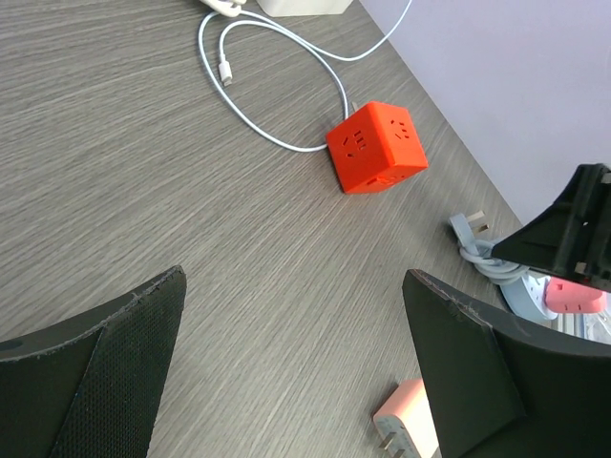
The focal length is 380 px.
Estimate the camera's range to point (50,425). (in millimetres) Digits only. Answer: 68
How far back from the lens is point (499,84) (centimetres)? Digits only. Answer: 54.9
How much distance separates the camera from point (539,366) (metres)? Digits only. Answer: 0.069
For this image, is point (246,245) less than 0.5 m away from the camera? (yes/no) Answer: yes
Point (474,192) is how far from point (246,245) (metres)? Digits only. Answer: 0.387
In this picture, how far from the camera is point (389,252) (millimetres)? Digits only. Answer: 347
